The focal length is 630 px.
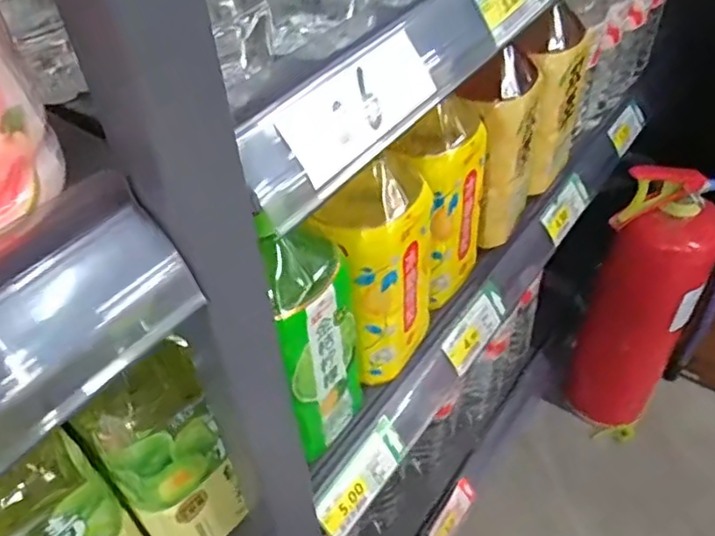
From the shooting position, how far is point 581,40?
0.58 meters

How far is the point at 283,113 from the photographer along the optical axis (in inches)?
9.94

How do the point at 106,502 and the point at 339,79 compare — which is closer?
the point at 339,79

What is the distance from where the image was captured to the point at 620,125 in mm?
785

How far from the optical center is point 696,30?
1.24m

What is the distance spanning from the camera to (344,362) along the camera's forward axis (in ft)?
1.40

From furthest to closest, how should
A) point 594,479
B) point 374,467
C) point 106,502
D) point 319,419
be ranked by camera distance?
point 594,479 > point 374,467 > point 319,419 > point 106,502

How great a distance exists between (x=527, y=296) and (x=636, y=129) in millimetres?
251

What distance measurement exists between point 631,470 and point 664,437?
0.277ft

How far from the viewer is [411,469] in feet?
2.66

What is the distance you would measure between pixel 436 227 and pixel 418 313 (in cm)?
6.8

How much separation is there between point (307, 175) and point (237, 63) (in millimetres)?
52

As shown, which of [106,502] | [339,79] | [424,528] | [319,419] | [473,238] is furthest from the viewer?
[424,528]

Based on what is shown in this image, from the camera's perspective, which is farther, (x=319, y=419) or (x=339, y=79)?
(x=319, y=419)

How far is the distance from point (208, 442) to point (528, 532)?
2.071ft

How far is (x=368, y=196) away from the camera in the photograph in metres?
0.42

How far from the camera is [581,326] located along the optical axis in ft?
3.38

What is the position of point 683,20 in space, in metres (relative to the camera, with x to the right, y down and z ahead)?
(0.666, -0.505, 1.303)

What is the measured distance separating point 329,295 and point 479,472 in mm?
580

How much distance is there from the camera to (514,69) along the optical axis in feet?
1.69

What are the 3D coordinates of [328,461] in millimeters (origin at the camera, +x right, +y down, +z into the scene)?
(-21, 139, 452)

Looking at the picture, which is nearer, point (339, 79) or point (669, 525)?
point (339, 79)

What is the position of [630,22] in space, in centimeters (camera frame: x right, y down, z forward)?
(29.9, -26.9, 69.8)
